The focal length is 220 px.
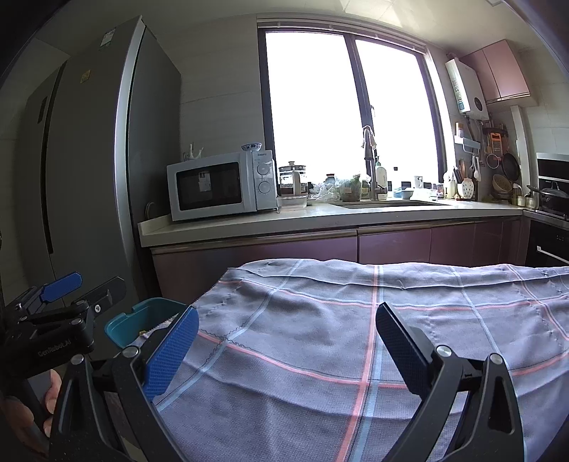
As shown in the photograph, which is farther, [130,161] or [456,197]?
[456,197]

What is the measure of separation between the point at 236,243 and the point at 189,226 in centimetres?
20.3

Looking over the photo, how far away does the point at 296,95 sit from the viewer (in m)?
1.182

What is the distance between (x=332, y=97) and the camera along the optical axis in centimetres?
119.9

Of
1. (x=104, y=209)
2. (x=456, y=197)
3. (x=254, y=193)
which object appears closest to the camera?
(x=104, y=209)

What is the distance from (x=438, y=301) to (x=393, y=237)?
478 millimetres

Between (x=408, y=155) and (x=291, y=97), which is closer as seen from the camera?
(x=291, y=97)

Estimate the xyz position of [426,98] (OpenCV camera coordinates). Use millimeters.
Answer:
(1183, -1244, 1235)

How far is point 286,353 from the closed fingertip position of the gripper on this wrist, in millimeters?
128

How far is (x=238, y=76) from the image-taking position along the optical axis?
100.0cm

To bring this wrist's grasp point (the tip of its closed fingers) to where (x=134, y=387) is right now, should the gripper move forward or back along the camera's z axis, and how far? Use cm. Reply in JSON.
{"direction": "back", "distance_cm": 8.4}

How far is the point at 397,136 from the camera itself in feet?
4.297

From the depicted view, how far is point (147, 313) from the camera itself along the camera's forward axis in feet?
1.470

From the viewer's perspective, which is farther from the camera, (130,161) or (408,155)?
(408,155)

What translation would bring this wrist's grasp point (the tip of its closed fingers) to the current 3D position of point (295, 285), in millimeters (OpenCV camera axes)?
(15, 32, 251)

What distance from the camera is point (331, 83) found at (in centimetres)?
117.0

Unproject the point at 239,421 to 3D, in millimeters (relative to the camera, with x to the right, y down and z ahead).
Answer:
(-40, 148, 138)

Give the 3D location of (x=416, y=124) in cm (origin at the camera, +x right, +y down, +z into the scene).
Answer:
(102.4, -95.3, 129.5)

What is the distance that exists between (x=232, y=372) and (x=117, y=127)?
2.515ft

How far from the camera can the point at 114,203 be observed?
517 millimetres

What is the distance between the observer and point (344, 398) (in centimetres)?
15.7

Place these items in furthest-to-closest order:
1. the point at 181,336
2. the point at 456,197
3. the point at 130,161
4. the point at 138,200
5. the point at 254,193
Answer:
the point at 456,197
the point at 254,193
the point at 138,200
the point at 130,161
the point at 181,336

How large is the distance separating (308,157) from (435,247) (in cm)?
91.7

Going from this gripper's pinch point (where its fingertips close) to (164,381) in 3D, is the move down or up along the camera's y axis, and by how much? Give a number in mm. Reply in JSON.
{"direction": "down", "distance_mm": 19}

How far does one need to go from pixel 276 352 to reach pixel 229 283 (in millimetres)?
210

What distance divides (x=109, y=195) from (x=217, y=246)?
40.9cm

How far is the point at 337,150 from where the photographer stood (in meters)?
1.293
